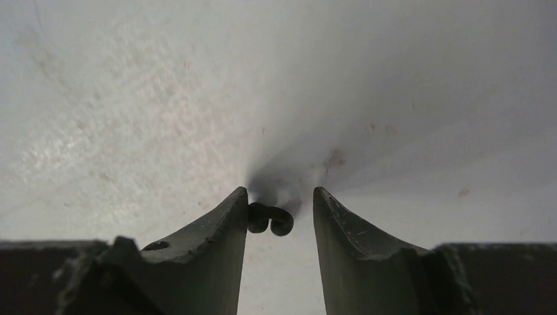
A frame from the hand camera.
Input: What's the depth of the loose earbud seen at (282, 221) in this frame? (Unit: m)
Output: I'd say 0.155 metres.
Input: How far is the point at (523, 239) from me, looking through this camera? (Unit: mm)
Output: The point at (523, 239) sits about 161 millimetres away.
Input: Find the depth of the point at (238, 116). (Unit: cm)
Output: The camera is 13.6 centimetres from the point at (238, 116).
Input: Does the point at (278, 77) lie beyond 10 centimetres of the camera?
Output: yes
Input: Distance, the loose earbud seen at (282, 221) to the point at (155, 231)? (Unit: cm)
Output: I'd say 8.1 centimetres.
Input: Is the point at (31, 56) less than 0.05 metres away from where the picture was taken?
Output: no
